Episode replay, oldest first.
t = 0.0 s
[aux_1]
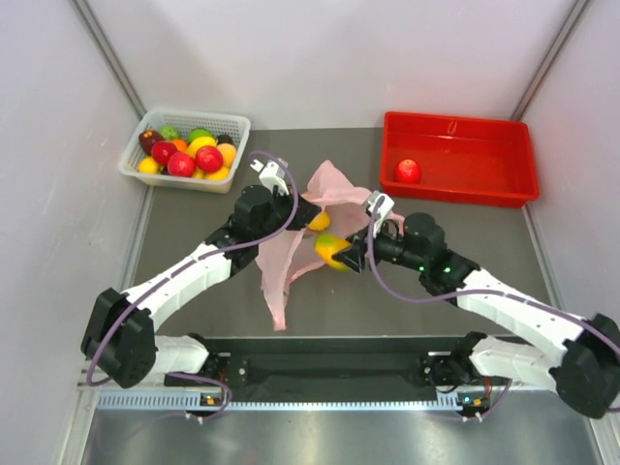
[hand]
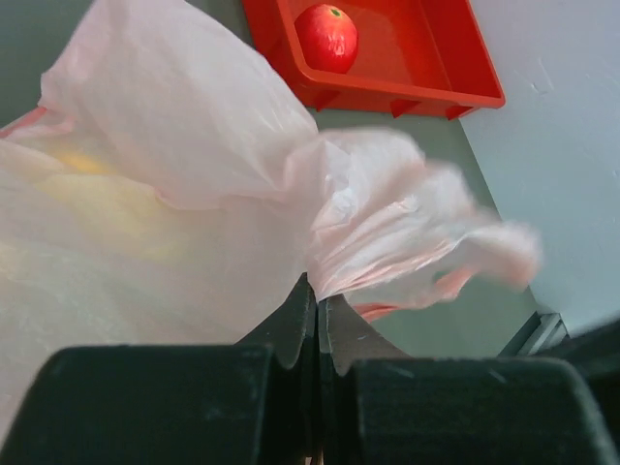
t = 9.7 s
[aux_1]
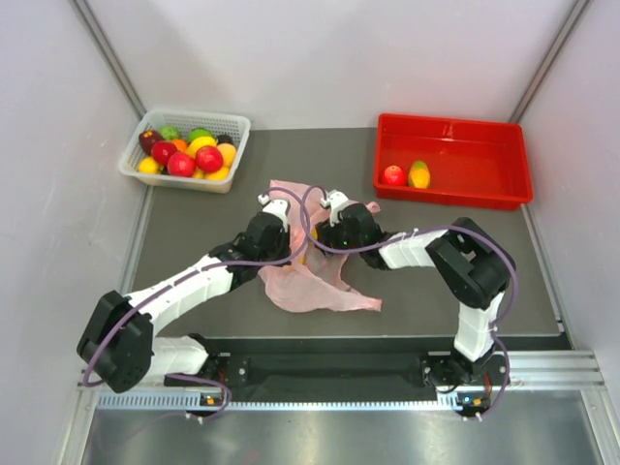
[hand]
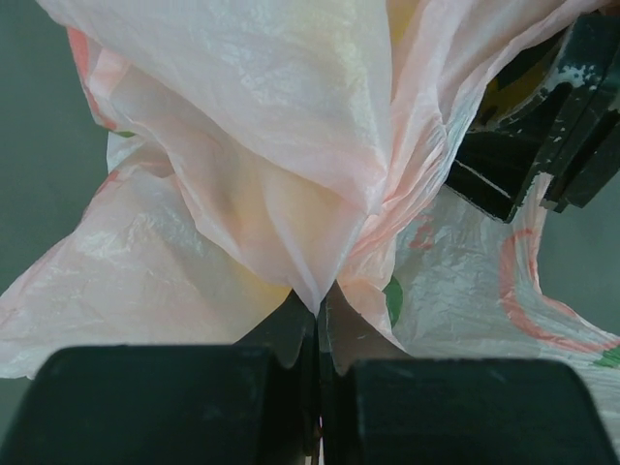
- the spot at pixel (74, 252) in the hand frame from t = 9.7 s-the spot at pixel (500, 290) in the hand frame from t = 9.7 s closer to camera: the spot at pixel (74, 252) in the hand frame from t = 9.7 s
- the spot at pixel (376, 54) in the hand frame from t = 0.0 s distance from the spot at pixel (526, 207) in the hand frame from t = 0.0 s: 382 mm
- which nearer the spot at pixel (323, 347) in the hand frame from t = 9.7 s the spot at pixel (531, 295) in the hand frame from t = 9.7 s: the spot at pixel (323, 347) in the hand frame from t = 9.7 s
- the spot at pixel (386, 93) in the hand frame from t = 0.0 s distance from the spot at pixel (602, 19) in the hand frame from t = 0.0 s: 377 mm
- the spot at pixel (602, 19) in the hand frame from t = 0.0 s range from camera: 540 mm
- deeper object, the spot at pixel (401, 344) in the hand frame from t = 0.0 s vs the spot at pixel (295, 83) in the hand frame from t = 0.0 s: the spot at pixel (401, 344) in the hand frame from t = 0.0 s
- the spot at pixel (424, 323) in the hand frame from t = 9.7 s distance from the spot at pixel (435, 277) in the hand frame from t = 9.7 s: 30 mm
